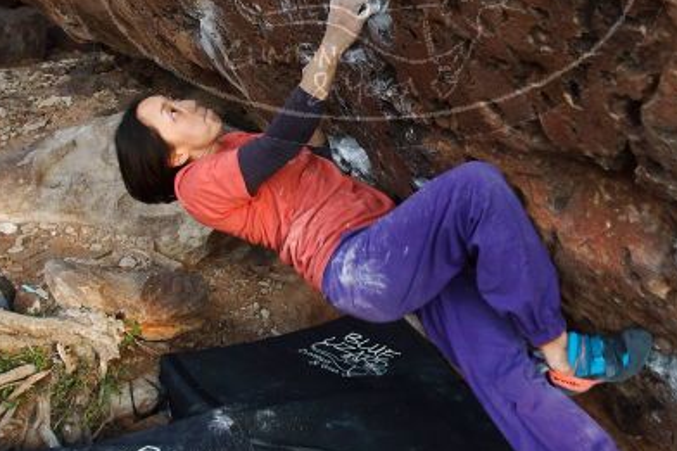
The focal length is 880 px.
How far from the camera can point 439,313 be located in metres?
2.31

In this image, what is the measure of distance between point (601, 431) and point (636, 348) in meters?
0.21

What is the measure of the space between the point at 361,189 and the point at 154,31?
1312 mm

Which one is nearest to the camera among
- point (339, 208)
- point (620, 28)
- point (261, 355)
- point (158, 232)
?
point (620, 28)

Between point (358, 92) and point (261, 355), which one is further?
point (261, 355)

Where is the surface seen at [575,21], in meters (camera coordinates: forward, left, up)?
(1.67, -0.46, 0.40)

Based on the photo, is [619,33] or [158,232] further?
[158,232]

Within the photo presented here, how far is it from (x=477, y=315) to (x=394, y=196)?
62 cm

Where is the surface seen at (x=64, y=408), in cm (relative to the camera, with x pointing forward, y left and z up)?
(288, 86, -57)

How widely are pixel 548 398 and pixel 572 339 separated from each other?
0.50 feet

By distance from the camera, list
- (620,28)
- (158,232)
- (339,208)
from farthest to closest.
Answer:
(158,232), (339,208), (620,28)

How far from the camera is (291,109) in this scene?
212cm

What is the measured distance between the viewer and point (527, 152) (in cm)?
209

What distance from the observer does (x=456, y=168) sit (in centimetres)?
206

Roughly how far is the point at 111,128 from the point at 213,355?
1416 mm

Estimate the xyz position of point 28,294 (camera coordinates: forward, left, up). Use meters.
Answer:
(3.32, 1.14, -0.25)

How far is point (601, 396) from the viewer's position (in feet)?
7.86

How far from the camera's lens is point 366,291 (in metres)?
2.23

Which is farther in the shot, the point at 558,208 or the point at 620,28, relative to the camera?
the point at 558,208

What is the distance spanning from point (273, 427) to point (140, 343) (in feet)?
2.50

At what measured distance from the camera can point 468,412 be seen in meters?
2.79

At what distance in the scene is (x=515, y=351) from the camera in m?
2.18

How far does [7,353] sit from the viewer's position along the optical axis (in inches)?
114
